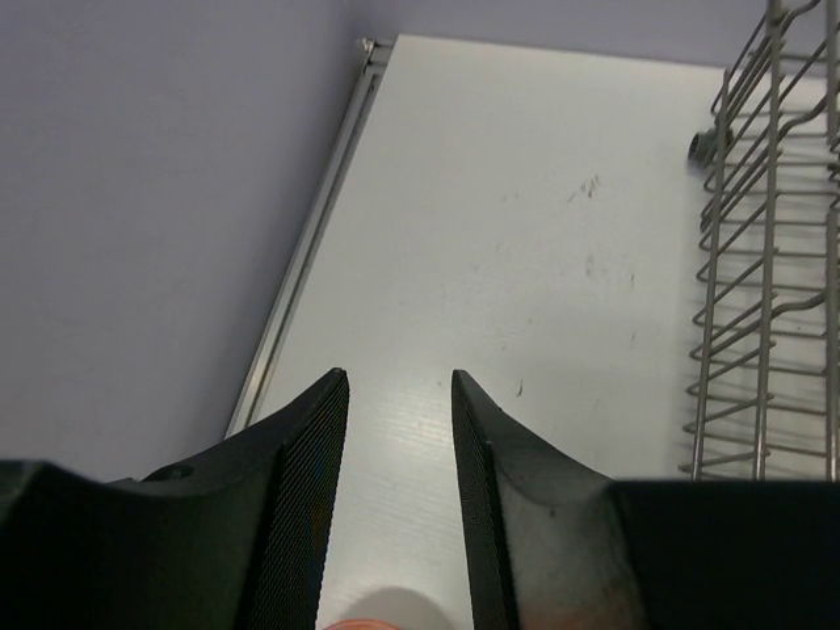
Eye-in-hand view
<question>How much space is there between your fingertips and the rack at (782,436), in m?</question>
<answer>0.388</answer>
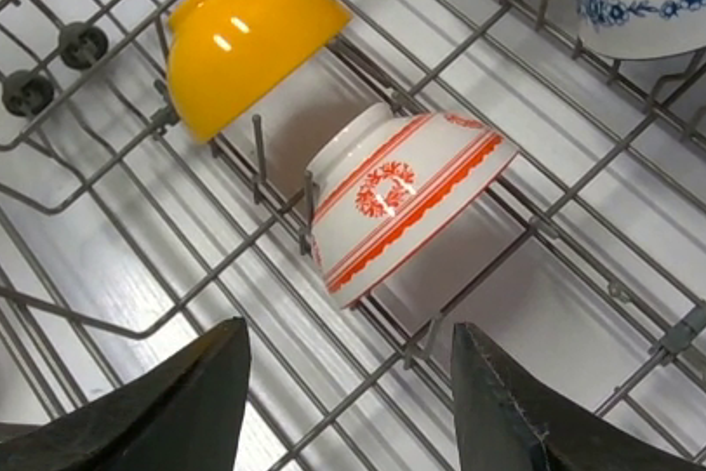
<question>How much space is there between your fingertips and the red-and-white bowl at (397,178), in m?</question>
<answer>0.140</answer>
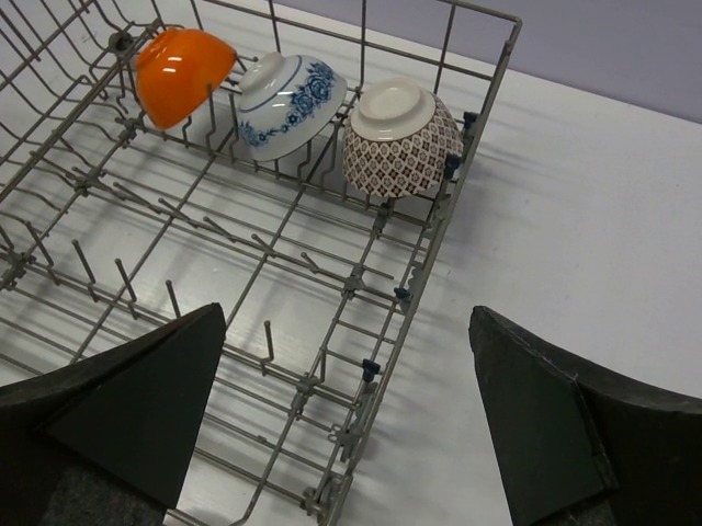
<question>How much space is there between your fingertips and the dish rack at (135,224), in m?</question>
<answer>0.393</answer>
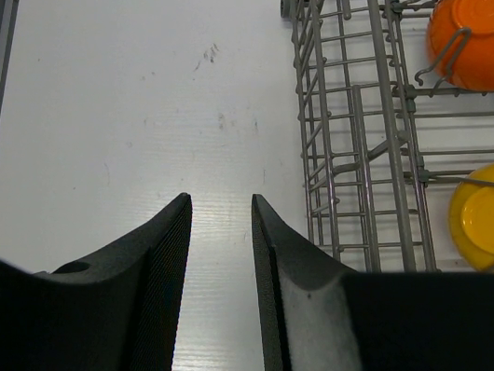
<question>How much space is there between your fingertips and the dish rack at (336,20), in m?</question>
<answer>0.355</answer>
